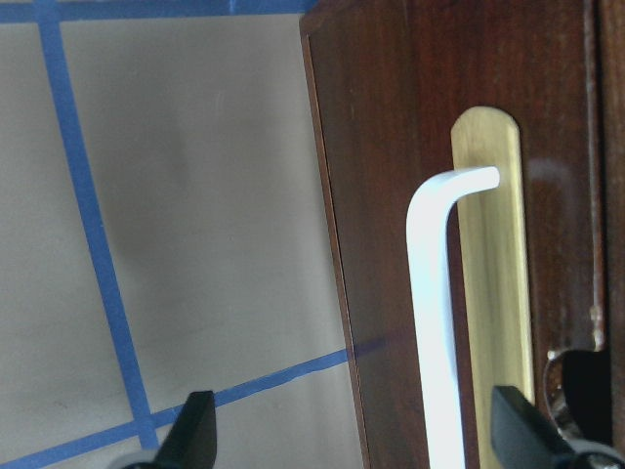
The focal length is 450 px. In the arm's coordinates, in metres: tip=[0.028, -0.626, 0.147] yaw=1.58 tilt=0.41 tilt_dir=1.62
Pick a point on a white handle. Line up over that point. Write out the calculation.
White handle: at (433, 200)
Where the gripper would land: (245, 305)
Offset right in the picture ≈ 0.024 m
Offset up in the picture ≈ 0.069 m
Picture right, in the arm's axes = (cos(yaw), sin(yaw)) = (cos(1.58), sin(1.58)) = (-0.009, 1.000)
Picture up, in the arm's axes = (-sin(yaw), cos(yaw)) = (-1.000, -0.009)
Move = offset right · picture right + offset up · picture up = 0.024 · (-0.009, 1.000) + 0.069 · (-1.000, -0.009) = (-0.069, 0.023) m
Goal = tip + move = (0.028, -0.626) + (-0.069, 0.023) = (-0.041, -0.603) m
Distance to move = √((-0.069)² + 0.023²) = 0.073 m
Already lined up (within 0.02 m)? 0.073 ≥ 0.02, so no
